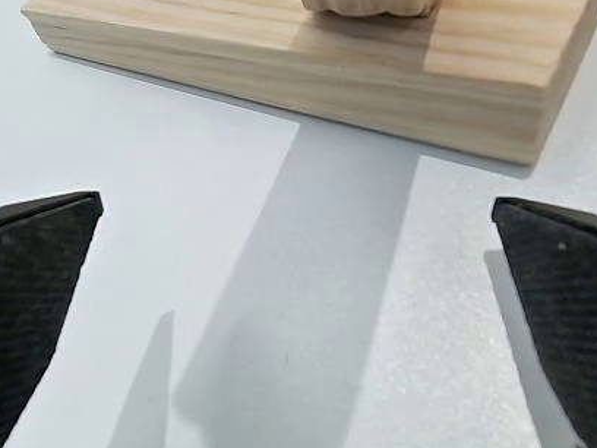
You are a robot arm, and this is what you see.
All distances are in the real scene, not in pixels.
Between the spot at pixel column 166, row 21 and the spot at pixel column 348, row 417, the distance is 142 millimetres.
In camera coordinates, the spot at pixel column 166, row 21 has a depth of 157 millimetres.
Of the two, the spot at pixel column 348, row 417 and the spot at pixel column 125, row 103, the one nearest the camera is the spot at pixel column 348, row 417.
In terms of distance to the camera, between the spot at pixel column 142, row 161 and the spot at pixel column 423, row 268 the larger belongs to the spot at pixel column 142, row 161.
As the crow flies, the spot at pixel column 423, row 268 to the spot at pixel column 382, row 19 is 71 millimetres.
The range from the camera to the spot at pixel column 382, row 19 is 124 millimetres.
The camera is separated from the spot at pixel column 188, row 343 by 122 millimetres.
